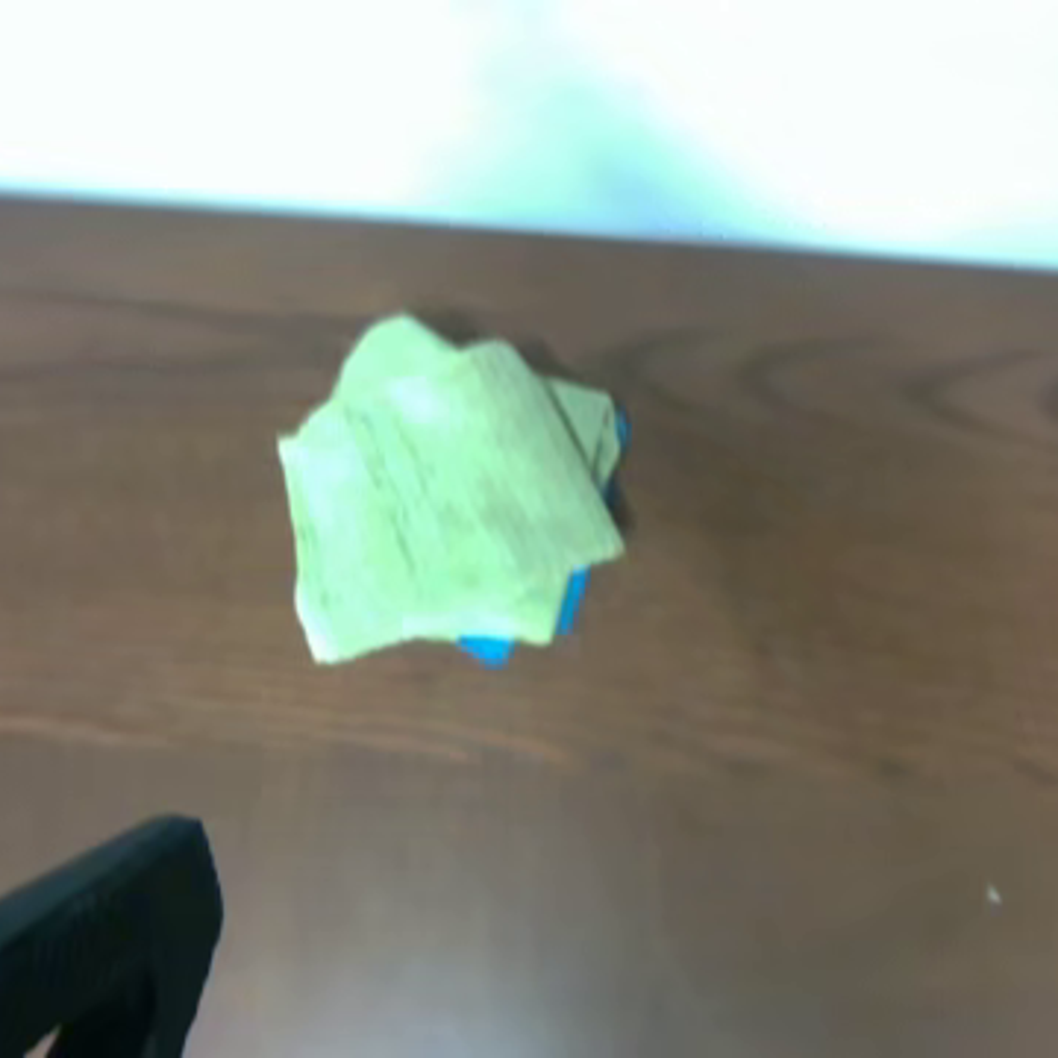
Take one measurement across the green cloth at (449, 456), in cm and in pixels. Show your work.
Real span ≈ 15.8 cm
Edges: (439, 338), (465, 633)
Span in the image = √((465 − 439)² + (633 − 338)²) = 296 px
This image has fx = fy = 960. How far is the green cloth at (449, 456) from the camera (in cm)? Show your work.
Distance from the camera = focal length × real span / span in the image = 960 × 15.8 / 296 = 51.2 cm
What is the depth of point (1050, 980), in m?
0.501
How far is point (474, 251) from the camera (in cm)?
64.3
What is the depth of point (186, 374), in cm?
59.7
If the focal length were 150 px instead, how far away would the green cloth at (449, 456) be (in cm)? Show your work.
Distance from the camera = focal length × real span / span in the image = 150 × 15.8 / 296 = 8.0 cm
